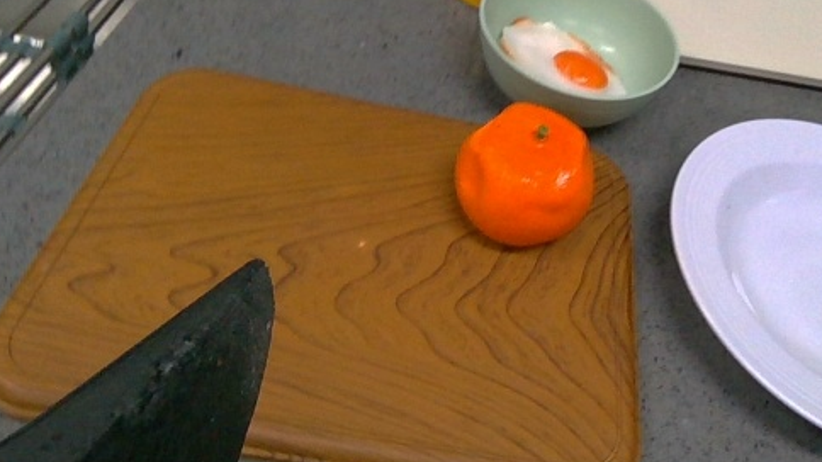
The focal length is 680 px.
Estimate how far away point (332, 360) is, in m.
0.310
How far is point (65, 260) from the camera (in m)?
0.319
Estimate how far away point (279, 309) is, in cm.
32.1
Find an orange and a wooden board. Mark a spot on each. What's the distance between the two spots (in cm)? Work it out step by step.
Orange: pixel (525, 167), depth ≈ 33.5 cm
Wooden board: pixel (445, 359), depth ≈ 32.0 cm
Offset in the image plane ≈ 9.8 cm
Depth offset = 33.5 - 32.0 = 1.5 cm
Distance = sqrt(offset in the image plane^2 + depth offset^2) = sqrt(9.8^2 + 1.5^2) = 9.9 cm
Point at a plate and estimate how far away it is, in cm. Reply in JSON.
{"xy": [782, 204], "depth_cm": 43.4}
